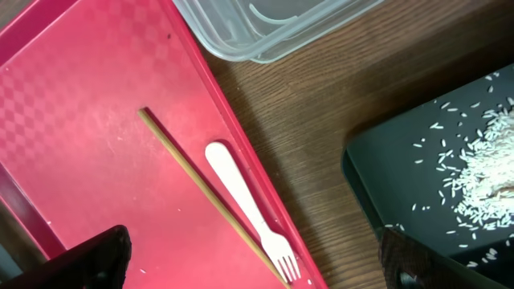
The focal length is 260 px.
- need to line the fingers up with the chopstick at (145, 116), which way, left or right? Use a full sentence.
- From the hand's current position, the chopstick at (145, 116) is to the left.
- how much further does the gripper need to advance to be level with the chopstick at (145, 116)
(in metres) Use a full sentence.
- The approach-axis offset between the TCP and the chopstick at (145, 116) is 0.164 m.
